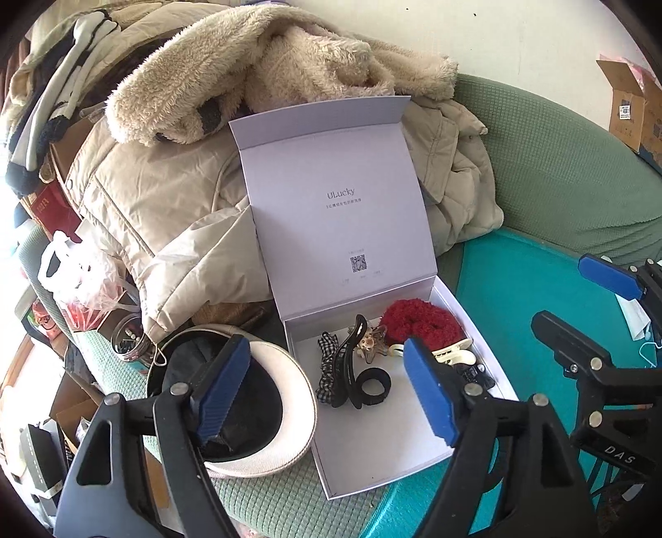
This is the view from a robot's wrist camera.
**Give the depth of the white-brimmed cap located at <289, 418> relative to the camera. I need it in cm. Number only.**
25.7

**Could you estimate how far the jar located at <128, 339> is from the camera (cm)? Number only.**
31.8

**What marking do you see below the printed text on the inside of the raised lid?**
A square QR code

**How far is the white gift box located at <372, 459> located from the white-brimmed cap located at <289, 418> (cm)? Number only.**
12.3

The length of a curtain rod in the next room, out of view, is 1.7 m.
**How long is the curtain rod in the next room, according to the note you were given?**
The curtain rod is 1.7 m long.

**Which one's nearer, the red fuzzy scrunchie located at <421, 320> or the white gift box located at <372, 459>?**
white gift box

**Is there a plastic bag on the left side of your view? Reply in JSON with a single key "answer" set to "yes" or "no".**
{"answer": "yes"}

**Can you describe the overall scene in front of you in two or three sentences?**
An open, pale box holding a few hair accessories and other small items sits on a green padded seat, with black gripper arms with blue pads reaching in from below. Behind it is a pile of clothing, including a beige puffy jacket and a fleecy garment. Bags, boxes and other clutter are around the edges.

